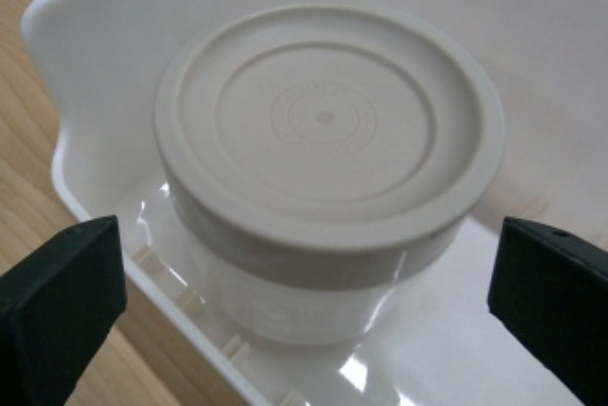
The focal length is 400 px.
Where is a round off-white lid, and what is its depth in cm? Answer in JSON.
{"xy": [328, 110], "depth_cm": 9.9}
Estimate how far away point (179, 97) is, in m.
0.092
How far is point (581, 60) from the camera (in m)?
0.128
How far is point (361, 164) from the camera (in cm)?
9.0
